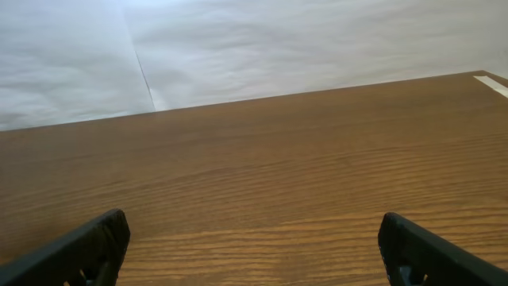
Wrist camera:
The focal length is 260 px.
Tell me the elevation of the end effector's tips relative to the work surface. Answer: 17.0 cm
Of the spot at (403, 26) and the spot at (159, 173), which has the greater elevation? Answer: the spot at (403, 26)
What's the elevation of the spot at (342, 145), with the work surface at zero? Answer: 0.0 cm
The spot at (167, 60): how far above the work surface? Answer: 11.8 cm
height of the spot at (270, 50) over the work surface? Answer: 11.0 cm
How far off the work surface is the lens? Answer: 24.9 cm
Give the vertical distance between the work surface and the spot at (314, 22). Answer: 15.5 cm
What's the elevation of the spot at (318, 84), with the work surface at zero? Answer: 1.7 cm
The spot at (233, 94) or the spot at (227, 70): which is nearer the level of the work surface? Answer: the spot at (233, 94)
